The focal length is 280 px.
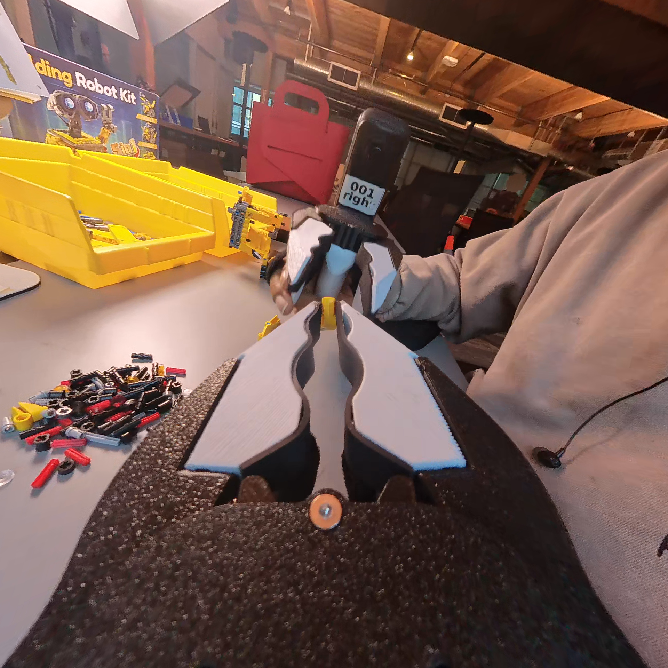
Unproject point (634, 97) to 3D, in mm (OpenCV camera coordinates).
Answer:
(3364, -2654, 3142)

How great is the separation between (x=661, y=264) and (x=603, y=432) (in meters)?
0.128

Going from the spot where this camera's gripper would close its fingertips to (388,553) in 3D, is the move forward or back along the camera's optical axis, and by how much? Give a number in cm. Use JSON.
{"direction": "back", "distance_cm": 10.6}

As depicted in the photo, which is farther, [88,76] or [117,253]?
[88,76]

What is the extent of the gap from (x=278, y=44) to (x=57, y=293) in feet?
22.592

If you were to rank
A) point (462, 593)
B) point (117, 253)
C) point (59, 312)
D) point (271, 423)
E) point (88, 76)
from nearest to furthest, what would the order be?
point (462, 593) → point (271, 423) → point (59, 312) → point (117, 253) → point (88, 76)

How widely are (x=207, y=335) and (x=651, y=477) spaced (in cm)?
36.9

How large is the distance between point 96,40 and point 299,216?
609mm

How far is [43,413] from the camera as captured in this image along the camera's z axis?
0.180 meters

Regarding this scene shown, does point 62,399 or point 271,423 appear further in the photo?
point 62,399

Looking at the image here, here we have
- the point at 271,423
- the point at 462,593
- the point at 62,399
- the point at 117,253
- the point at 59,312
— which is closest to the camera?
the point at 462,593

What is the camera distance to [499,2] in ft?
9.236

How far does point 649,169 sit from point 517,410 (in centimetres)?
24.9

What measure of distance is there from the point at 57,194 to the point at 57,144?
1.096ft

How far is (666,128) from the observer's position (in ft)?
14.614

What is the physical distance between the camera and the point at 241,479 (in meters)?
0.063

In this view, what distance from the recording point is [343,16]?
4.454 meters

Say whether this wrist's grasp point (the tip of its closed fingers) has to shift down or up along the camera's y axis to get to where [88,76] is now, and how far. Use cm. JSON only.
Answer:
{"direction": "up", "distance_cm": 41.5}

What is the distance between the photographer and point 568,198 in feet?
1.056

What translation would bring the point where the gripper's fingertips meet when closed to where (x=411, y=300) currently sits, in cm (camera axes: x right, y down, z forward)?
(10.6, -3.1, 22.9)

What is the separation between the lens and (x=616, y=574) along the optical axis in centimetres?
16.3

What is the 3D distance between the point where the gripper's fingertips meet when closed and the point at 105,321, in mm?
268

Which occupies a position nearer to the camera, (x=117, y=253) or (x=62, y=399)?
(x=62, y=399)

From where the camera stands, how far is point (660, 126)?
4530mm

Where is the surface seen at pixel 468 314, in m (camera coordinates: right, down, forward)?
(0.198, -0.029, 0.411)

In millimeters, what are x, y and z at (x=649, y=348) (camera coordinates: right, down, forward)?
(208, 10, 185)

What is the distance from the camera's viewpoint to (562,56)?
3.021 meters
